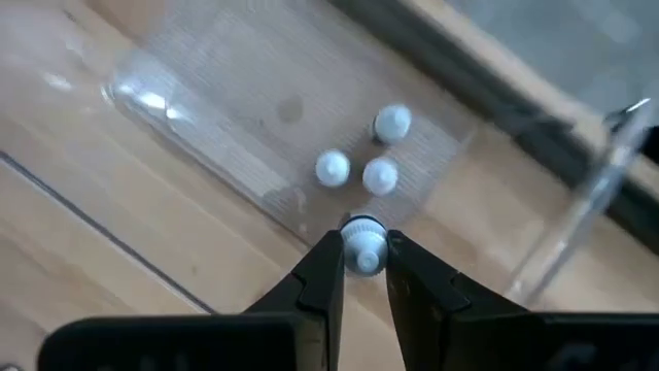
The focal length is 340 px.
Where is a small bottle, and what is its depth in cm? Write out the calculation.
Pixel: (333, 163)
Edge pixels: (332, 149), (332, 187)
Size in pixels = 187 - 149 = 38 px
Actual size ≈ 2.3 cm
Depth = focal length × actual size / size in pixels = 340 × 2.3 / 38 = 20.6 cm
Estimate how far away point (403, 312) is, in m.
0.084
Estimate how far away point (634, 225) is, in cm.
20.3
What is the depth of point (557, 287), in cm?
20.8
